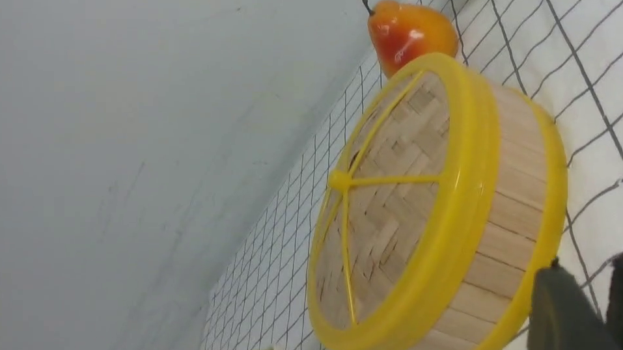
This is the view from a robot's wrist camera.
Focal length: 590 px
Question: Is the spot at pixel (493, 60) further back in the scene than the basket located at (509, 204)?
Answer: Yes.

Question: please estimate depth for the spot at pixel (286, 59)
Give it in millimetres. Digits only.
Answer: 817

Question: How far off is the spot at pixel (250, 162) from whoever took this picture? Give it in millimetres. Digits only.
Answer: 909

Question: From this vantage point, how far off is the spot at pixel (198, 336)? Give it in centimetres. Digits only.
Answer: 106.4

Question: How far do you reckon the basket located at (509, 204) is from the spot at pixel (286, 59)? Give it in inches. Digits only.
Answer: 21.1

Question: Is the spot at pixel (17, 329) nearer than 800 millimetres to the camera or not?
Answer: No.

